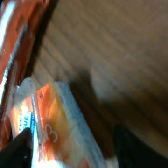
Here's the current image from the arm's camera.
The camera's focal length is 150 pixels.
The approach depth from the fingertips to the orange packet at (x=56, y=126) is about 0.7cm.
